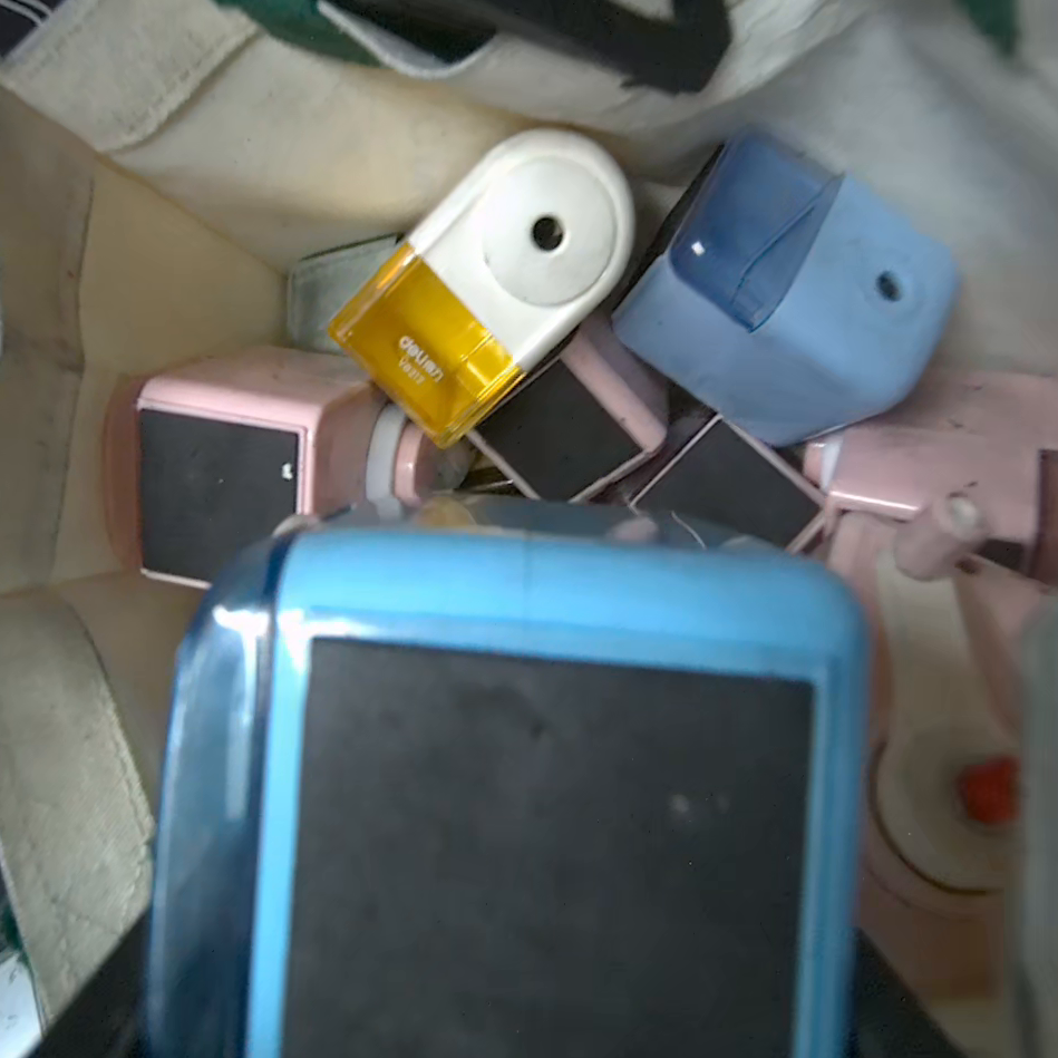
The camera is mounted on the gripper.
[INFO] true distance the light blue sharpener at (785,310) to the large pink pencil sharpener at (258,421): 14 cm.
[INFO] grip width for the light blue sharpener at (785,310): 8 cm.
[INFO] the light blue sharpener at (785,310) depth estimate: 20 cm.
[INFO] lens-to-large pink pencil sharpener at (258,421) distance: 19 cm.
